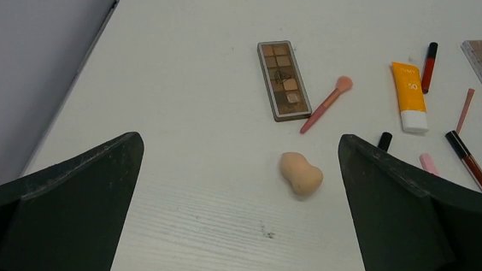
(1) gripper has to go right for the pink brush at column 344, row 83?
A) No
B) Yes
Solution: B) Yes
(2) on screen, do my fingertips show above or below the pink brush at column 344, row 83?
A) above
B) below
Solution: B) below
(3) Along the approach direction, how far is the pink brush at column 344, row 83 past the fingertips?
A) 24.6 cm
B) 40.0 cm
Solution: A) 24.6 cm
